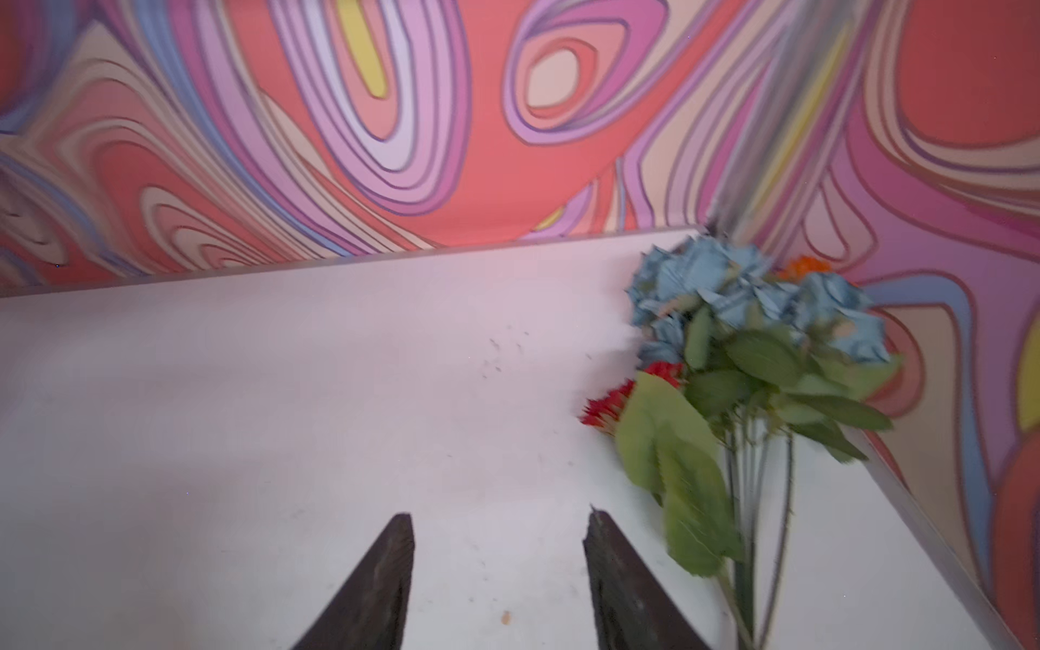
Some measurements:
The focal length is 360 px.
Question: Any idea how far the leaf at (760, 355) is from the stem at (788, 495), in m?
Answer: 0.119 metres

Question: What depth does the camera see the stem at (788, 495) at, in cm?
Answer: 29.3 centimetres

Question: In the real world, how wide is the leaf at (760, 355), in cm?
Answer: 3.3 centimetres

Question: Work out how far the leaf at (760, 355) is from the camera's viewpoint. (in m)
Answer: 0.266 metres

